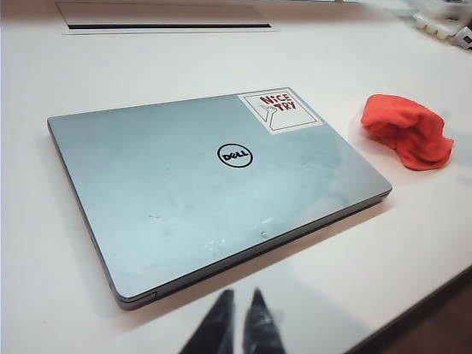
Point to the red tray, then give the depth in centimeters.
red tray not found
Locate the orange-red rag with one point.
(408, 128)
At which pixel can you see the silver-grey laptop, and how far away, in centimeters?
(215, 201), 38.3 cm
Is there a dark oval logo in this image? Yes or no?
yes
